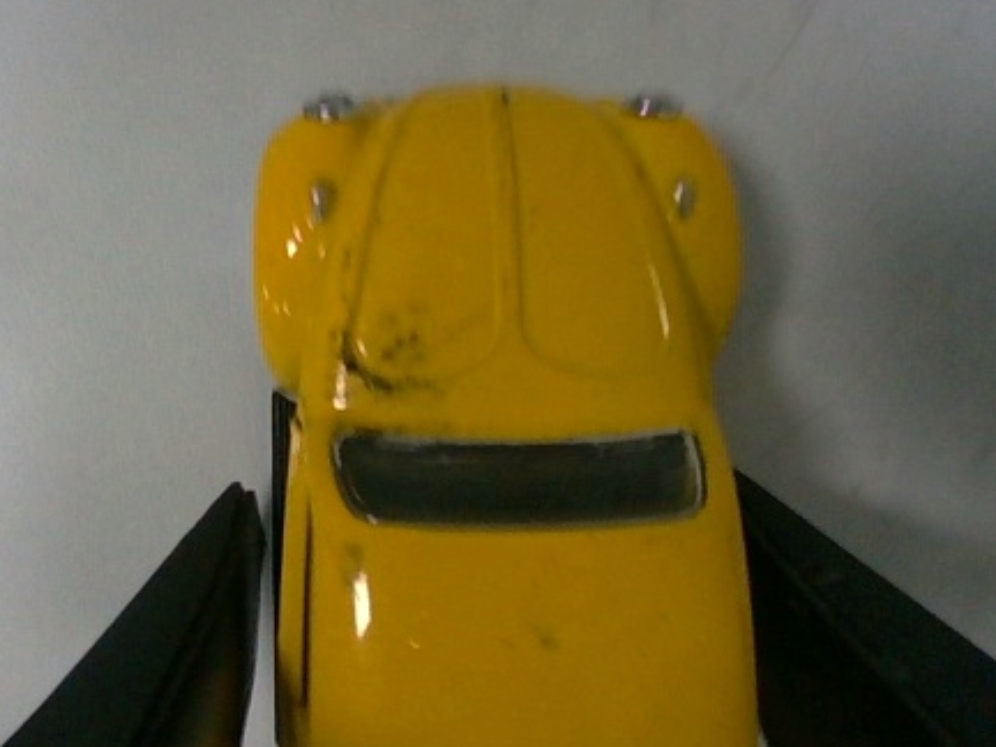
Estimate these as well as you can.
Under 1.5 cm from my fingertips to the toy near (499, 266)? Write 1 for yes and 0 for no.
0
